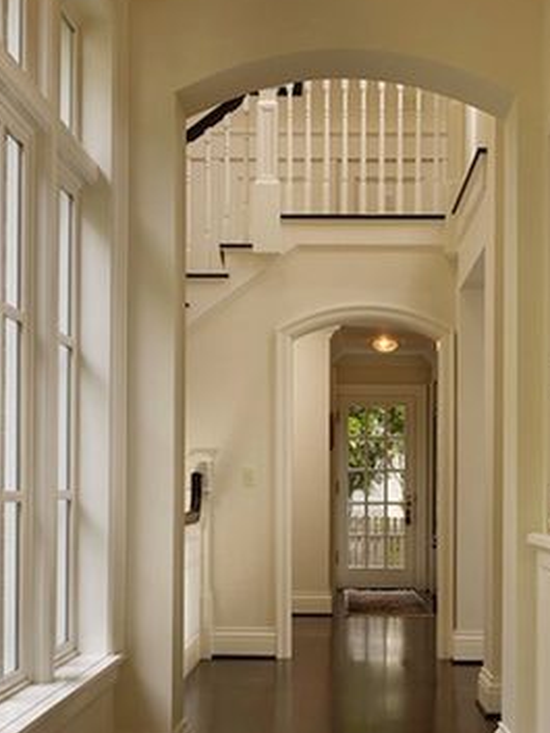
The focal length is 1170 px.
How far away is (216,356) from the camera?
26.5 ft

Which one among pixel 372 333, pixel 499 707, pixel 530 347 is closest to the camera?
pixel 530 347

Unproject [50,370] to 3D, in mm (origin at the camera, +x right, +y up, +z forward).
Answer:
(-714, -14, 3779)

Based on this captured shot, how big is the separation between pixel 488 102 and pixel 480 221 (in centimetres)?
172

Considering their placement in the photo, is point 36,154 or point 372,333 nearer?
point 36,154

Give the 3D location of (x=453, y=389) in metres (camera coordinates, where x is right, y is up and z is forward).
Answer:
(1.21, -0.15, 7.89)

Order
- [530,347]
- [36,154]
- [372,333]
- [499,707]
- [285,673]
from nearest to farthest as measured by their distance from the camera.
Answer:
[36,154] < [530,347] < [499,707] < [285,673] < [372,333]

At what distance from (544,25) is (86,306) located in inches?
83.0

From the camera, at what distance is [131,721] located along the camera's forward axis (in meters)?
4.56

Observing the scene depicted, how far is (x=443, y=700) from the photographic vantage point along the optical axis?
20.4ft

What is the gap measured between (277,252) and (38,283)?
14.4 ft

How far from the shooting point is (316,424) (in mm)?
10633

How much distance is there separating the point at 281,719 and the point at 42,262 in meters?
3.00

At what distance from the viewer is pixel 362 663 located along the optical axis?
7.58 metres

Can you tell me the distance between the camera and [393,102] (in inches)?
345

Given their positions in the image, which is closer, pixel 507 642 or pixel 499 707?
pixel 507 642

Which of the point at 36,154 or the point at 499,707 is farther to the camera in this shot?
the point at 499,707

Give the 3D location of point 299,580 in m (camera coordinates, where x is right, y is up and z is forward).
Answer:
(0.23, -1.93, 10.57)

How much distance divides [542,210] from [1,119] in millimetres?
2148

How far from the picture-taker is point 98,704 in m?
4.26

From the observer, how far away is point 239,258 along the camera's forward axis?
8128mm

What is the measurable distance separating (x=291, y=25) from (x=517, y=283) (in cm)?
137

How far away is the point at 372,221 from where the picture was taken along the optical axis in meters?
8.19
